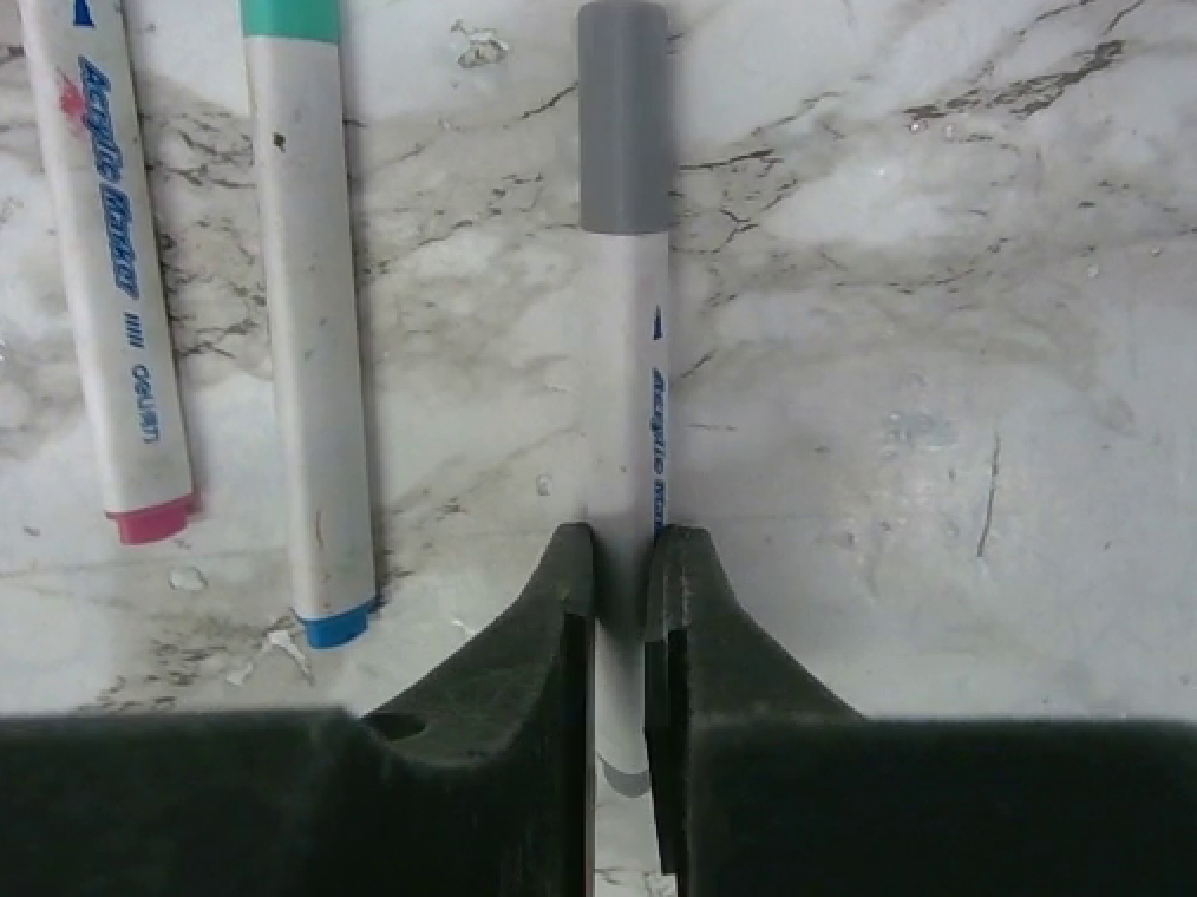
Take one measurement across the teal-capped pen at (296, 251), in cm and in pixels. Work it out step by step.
Physical span ≈ 1.2 cm
Endpoints: (264, 254), (354, 248)
Span in pixels = sqrt((354 - 264)^2 + (254 - 248)^2) = 90 px
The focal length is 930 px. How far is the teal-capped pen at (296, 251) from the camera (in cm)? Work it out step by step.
Distance = focal length * physical span / span in pixels = 930 * 1.2 / 90 = 12.4 cm
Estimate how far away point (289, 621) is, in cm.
16.1
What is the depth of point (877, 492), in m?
0.148
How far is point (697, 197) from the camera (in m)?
0.137
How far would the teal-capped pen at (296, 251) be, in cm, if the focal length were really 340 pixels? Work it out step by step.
Distance = focal length * physical span / span in pixels = 340 * 1.2 / 90 = 4.5 cm
